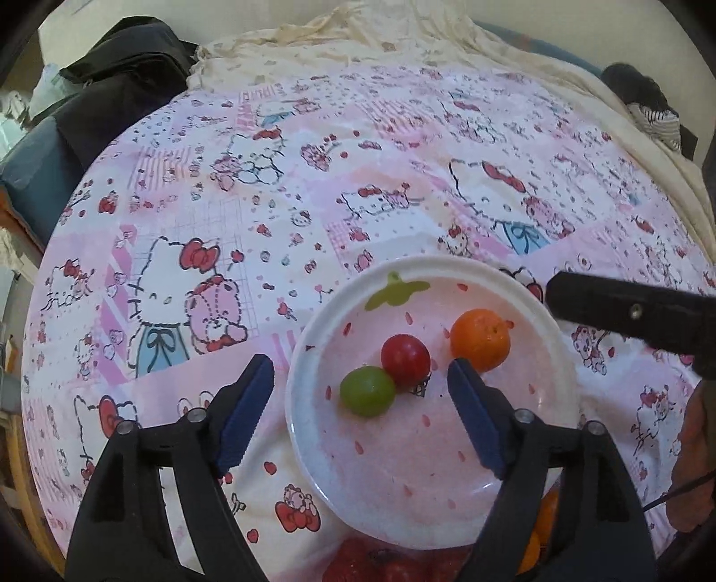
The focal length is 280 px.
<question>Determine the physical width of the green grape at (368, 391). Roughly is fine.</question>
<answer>About 3 centimetres, judging by the image.</answer>
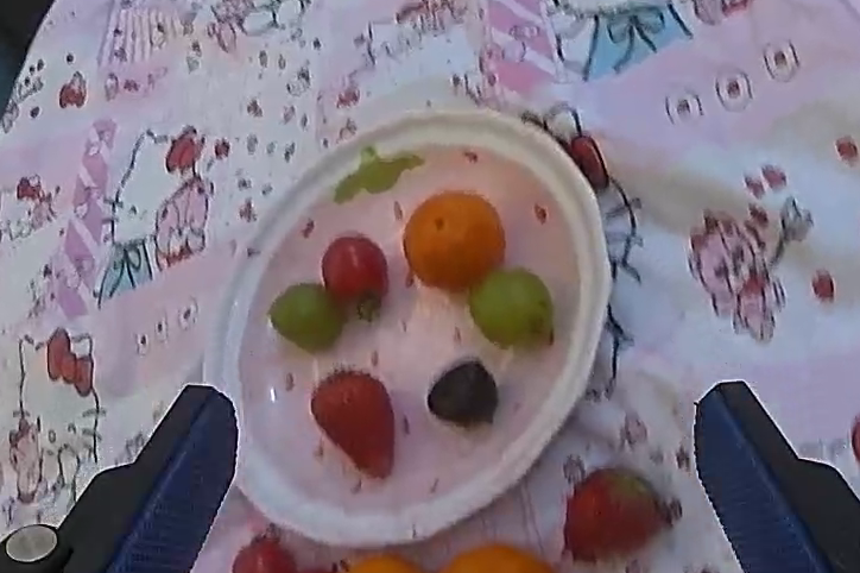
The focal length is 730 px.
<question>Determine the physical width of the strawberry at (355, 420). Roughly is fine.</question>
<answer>About 4 centimetres, judging by the image.</answer>
